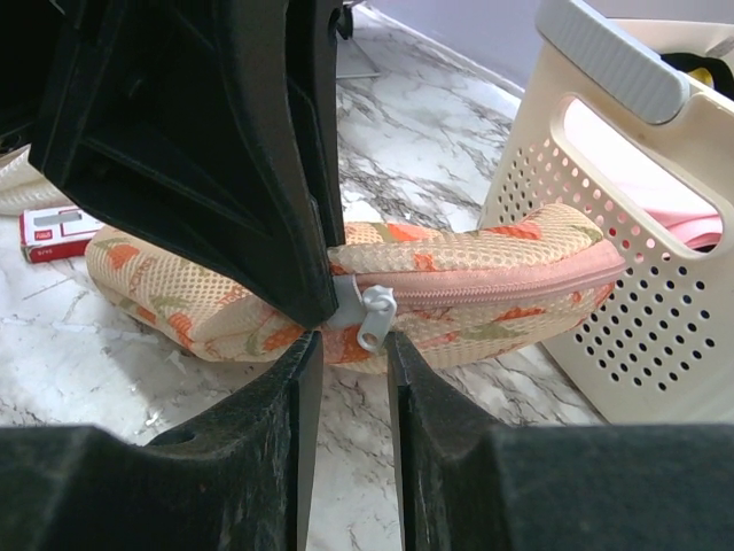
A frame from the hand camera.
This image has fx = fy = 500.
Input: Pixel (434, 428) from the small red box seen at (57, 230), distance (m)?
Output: Best guess: 0.335 meters.
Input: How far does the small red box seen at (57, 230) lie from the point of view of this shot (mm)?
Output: The depth is 328 millimeters.
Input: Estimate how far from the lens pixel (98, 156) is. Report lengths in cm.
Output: It's roughly 12.4 centimeters from the lens.
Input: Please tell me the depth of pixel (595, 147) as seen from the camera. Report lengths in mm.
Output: About 286 millimeters.
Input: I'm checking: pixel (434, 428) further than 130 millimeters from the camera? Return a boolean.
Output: false
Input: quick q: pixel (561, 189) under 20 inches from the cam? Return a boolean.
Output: true
